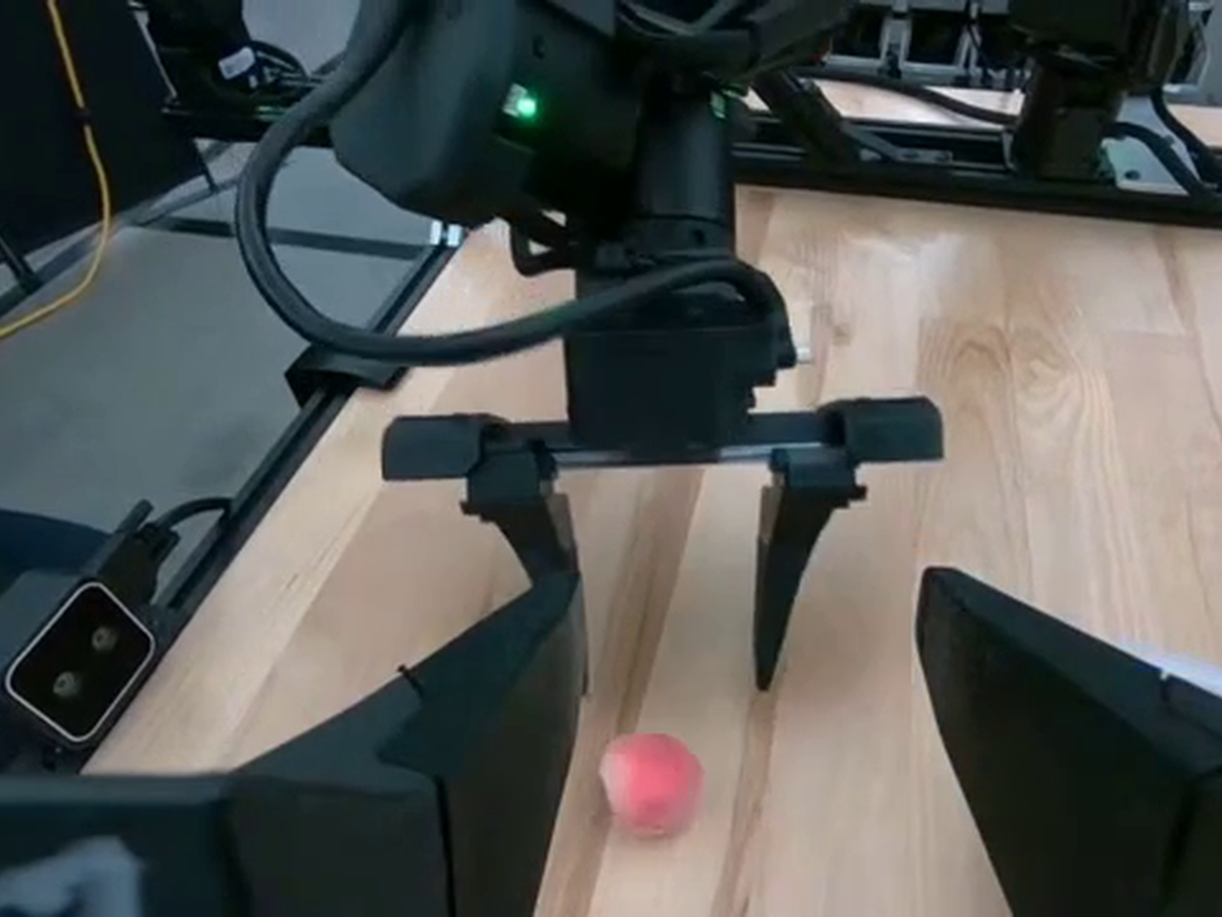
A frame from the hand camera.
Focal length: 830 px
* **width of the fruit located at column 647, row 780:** 3.3 centimeters.
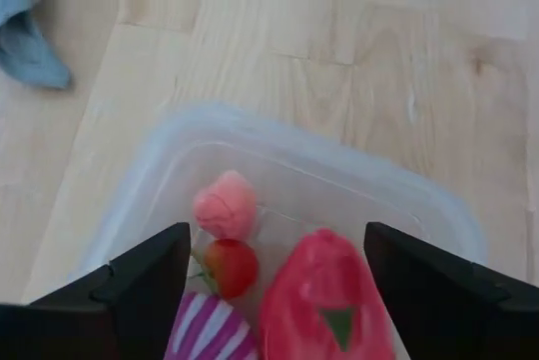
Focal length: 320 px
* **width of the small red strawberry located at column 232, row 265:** 2.3 centimeters.
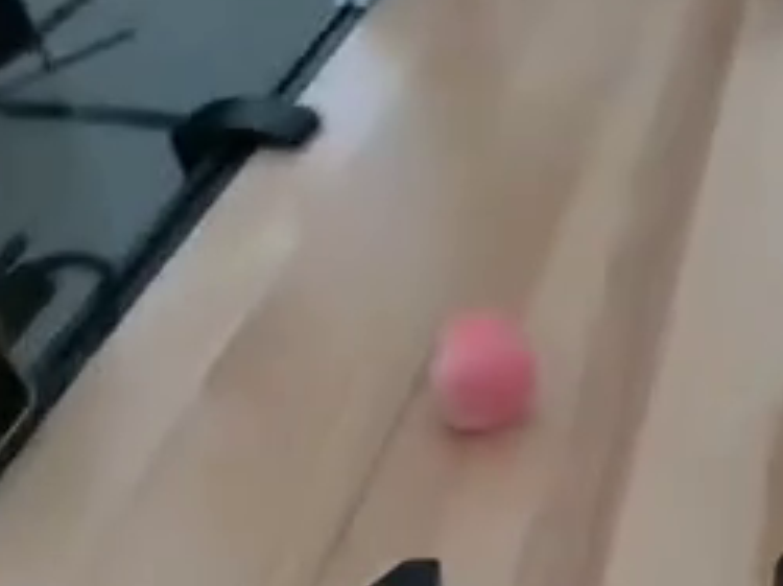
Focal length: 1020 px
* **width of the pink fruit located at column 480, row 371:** 3.1 centimeters.
